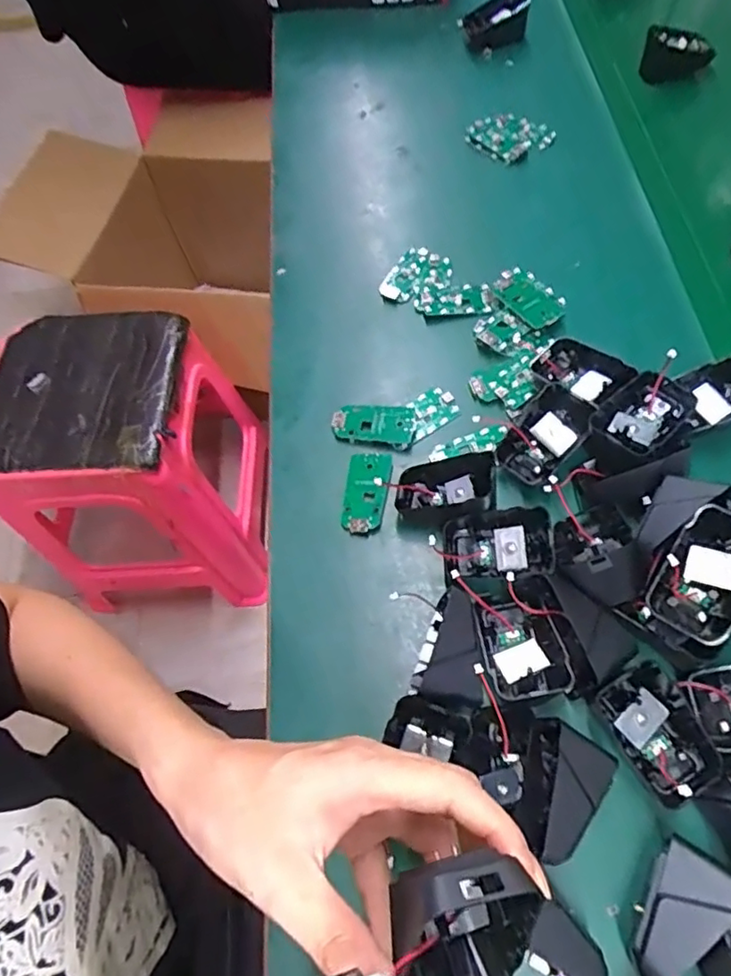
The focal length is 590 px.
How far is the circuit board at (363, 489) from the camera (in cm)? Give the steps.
Endpoints: (373, 453), (358, 536)
Real span: about 6.0 cm
Span in pixels = sqrt((373 - 358)^2 + (536 - 453)^2) = 84 px
Distance from the camera = focal length * real span / span in pixels = 590 * 6.0 / 84 = 42.1 cm
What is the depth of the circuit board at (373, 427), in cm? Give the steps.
Endpoints: (331, 424), (416, 428)
Real span: about 6.5 cm
Span in pixels = sqrt((416 - 331)^2 + (428 - 424)^2) = 85 px
Distance from the camera = focal length * real span / span in pixels = 590 * 6.5 / 85 = 45.1 cm
